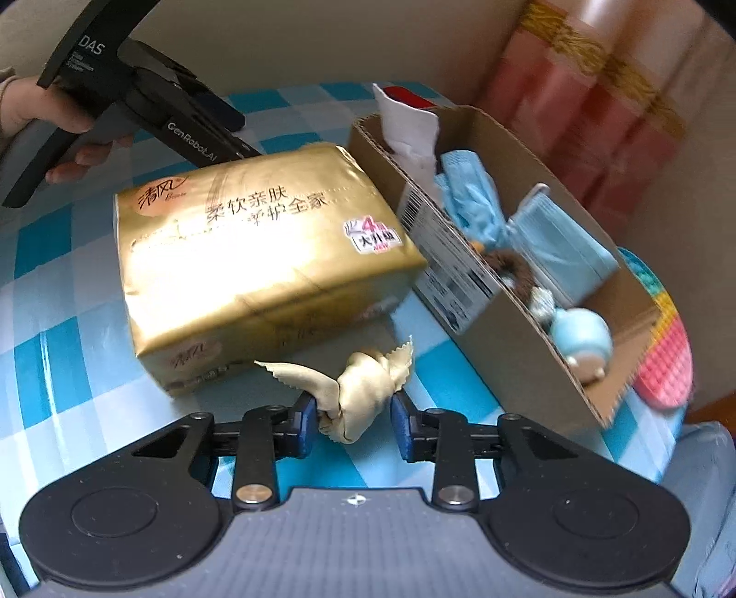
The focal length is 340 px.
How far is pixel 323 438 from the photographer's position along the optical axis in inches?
6.45

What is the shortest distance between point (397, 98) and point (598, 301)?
314mm

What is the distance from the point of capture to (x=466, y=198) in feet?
0.747

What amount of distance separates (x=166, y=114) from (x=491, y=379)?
0.759 feet

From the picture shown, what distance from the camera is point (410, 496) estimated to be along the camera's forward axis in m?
0.057

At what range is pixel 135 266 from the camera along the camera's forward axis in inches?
4.62

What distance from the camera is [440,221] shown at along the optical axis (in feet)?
0.549

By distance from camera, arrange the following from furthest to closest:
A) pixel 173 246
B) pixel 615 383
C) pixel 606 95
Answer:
pixel 606 95 → pixel 615 383 → pixel 173 246

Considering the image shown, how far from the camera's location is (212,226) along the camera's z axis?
134 millimetres

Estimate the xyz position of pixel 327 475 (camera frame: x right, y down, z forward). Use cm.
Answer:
(-1.5, 7.8, 15.5)

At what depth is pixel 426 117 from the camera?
17.5 centimetres

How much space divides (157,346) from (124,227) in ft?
0.208

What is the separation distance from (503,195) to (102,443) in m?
0.333

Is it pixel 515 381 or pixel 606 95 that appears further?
pixel 606 95

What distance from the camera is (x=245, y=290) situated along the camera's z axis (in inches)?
4.88

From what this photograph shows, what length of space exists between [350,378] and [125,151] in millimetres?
284

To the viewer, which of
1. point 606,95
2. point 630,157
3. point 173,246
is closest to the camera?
point 173,246

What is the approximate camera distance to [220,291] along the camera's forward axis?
0.121 metres

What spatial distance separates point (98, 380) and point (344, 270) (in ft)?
0.476

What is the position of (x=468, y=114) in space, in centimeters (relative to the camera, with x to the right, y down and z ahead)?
(9.3, -17.0, 24.2)

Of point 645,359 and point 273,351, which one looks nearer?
point 273,351

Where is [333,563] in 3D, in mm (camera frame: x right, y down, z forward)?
(-4, 36, 40)

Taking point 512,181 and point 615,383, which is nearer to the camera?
point 615,383
